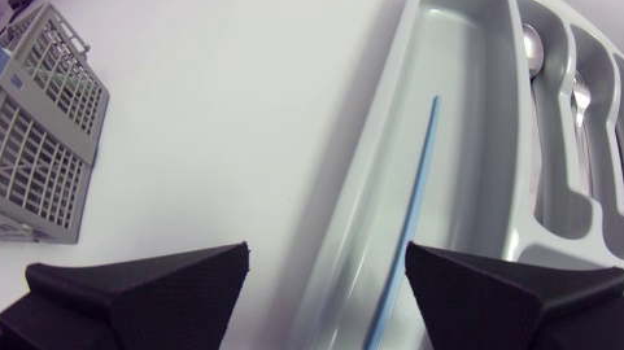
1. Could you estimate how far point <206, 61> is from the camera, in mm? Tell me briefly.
That's 229 mm.
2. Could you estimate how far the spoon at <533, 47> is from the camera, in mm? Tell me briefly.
That's 198 mm.
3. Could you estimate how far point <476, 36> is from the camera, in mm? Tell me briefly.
That's 228 mm.
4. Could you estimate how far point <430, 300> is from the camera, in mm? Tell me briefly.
That's 83 mm.
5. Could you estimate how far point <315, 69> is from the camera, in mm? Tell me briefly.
That's 218 mm.
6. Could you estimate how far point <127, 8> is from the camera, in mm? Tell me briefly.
That's 292 mm.
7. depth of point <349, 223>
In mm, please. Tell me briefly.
That's 125 mm.
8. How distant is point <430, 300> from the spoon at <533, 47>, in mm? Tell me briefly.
259 mm
